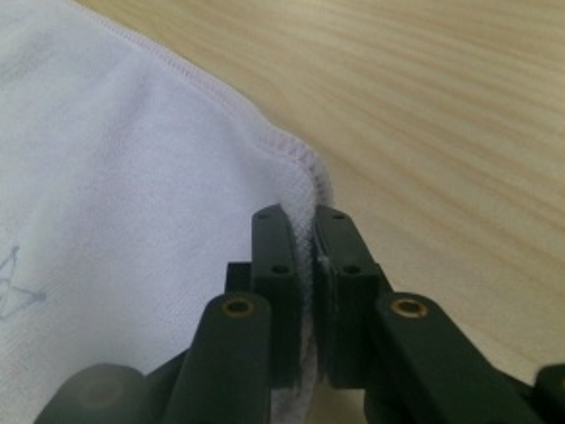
(1) Depth-wise, pixel <184, 264> or pixel <513, 37>: which comes first?
Solution: pixel <184, 264>
(2) How far off is pixel <314, 35> from whoever took this picture? In millimeters, please.
Solution: approximately 164 mm
(3) Tell me whether pixel <302, 59> is closer to the camera than pixel <511, 242>. (Y/N)
Solution: N
(4) Which has more distance from the camera: pixel <88, 173> or pixel <78, 277>?
Solution: pixel <88, 173>
(5) Give an estimate of the distance between pixel <302, 59> and pixel <513, 37>. In millimeters, please.
Solution: approximately 75 mm
